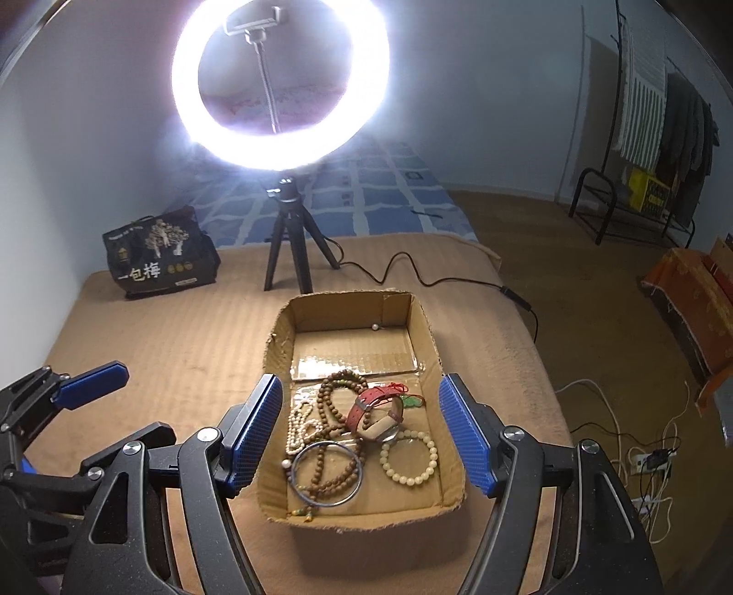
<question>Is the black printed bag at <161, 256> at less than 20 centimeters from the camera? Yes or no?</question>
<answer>No</answer>
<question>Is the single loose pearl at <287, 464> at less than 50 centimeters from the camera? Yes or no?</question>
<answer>Yes</answer>
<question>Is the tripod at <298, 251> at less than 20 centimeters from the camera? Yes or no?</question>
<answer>No</answer>
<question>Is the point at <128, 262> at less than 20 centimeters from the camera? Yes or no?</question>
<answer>No</answer>
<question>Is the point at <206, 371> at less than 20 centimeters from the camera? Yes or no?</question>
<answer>No</answer>
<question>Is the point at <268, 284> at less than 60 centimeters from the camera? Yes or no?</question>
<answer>Yes</answer>
